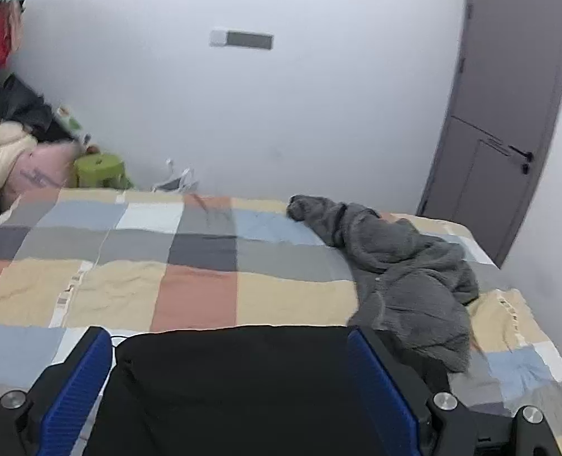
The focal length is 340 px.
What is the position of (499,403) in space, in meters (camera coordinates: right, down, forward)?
(0.515, 0.383, 0.586)

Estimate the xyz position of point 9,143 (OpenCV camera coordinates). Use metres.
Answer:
(-1.381, -0.461, 1.323)

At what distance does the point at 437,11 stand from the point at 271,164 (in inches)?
60.30

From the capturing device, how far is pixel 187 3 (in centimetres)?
153.2

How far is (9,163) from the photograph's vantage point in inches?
51.73

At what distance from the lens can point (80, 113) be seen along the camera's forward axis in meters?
1.708

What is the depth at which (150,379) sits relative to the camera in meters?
0.398

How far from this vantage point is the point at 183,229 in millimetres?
977

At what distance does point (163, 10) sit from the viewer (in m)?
1.523

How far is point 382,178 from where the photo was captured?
7.474 ft

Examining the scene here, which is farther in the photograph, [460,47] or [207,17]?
[460,47]

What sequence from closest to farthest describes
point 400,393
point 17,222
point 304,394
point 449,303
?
point 400,393, point 304,394, point 449,303, point 17,222

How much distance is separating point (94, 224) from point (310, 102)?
4.814 feet

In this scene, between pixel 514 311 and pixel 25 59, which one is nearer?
pixel 514 311

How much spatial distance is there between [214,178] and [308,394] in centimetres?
182.3

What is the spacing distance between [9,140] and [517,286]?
8.941ft

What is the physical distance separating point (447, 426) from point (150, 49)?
2.020 meters

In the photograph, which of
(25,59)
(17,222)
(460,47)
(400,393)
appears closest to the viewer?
(400,393)

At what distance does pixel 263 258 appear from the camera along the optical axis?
3.068 feet

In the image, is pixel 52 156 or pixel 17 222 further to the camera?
pixel 52 156

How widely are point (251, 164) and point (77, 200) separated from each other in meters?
1.235

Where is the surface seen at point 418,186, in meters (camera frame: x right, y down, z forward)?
(1.010, -0.303, 2.358)

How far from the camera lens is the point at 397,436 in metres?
0.079
